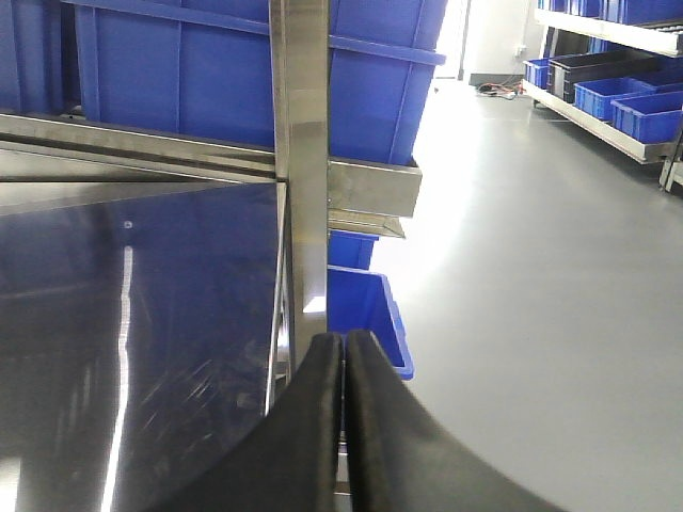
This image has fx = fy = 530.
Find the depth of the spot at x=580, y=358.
160 centimetres.
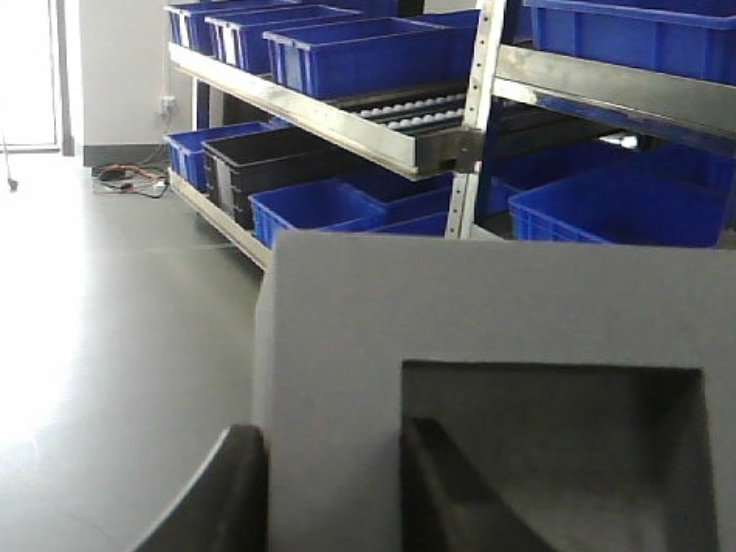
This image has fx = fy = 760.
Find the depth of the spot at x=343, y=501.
11 centimetres.
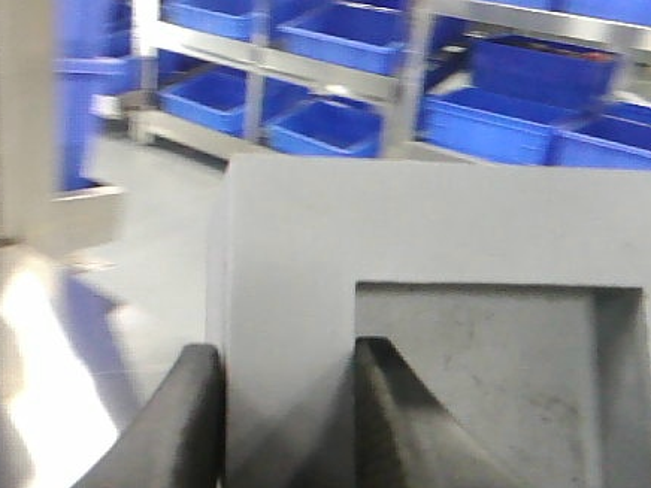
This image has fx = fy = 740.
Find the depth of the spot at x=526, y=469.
13 centimetres.
